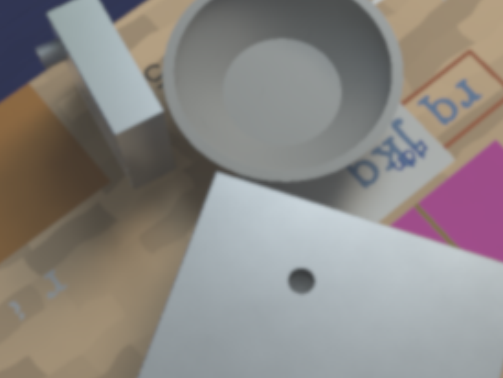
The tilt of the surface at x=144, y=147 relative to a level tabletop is 90°.
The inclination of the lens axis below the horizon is 69°.
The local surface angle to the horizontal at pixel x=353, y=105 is 37°.
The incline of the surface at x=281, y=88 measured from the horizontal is 0°.
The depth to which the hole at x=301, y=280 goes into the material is 10 millimeters.
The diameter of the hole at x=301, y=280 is 11 millimeters.
